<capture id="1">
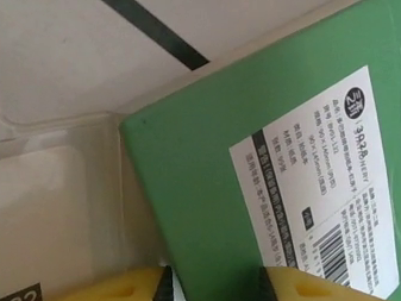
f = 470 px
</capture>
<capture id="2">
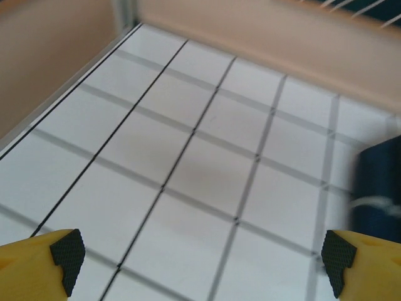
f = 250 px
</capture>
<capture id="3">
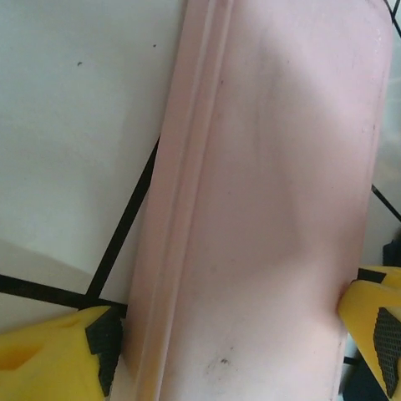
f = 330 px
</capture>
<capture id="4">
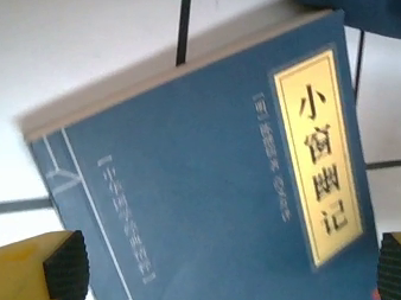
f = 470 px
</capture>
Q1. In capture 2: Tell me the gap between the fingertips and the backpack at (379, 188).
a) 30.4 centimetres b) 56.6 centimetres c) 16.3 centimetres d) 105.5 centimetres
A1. a

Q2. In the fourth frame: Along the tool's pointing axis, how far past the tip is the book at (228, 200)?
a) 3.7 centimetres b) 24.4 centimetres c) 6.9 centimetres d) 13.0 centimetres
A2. c

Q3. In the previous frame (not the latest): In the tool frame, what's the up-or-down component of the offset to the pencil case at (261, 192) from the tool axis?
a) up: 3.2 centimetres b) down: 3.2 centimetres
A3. a

